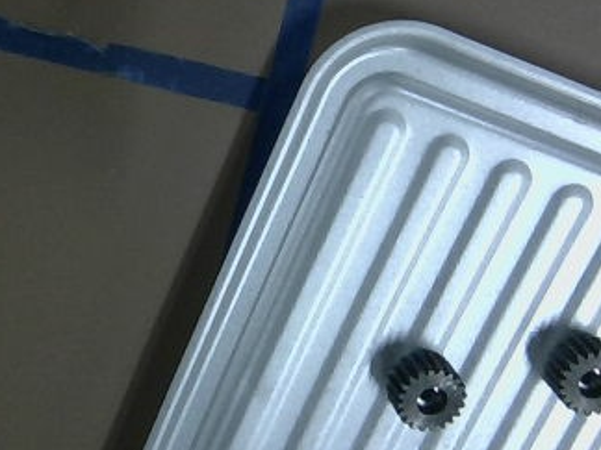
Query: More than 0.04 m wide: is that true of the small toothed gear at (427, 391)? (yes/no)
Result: No.
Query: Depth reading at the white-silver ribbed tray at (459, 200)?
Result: Looks like 0.250 m.
